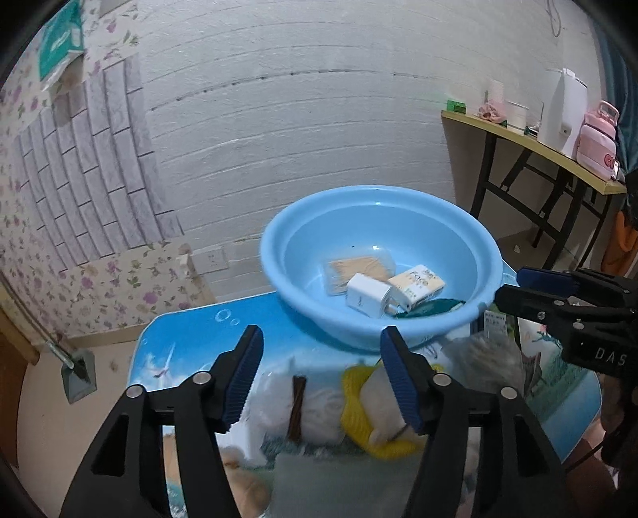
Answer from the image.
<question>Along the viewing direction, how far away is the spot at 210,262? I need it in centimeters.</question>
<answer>Approximately 75.6 centimeters.</answer>
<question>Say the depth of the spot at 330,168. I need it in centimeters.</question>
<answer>It's 67.6 centimeters away.</answer>
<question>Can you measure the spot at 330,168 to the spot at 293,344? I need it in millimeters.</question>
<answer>Roughly 564 millimeters.</answer>
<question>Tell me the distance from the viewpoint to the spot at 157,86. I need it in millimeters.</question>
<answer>379 millimeters.</answer>
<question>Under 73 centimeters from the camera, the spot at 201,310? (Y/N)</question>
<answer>Y</answer>
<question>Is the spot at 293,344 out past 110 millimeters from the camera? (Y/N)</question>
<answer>Y</answer>
